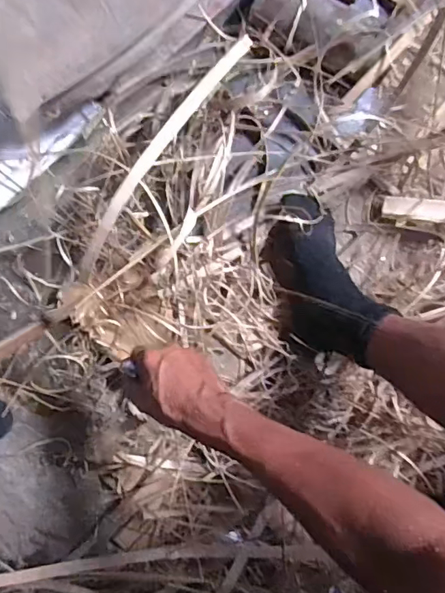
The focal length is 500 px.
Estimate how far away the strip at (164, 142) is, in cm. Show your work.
Edge pixels: (244, 35), (78, 270)
Real size ~ 35.2 cm
Apparent size = sqrt((244 - 78)**2 + (270 - 35)**2) = 288 px
Distance from the camera = focal length * real size / apparent size = 500 * 35.2 / 288 = 61.1 cm
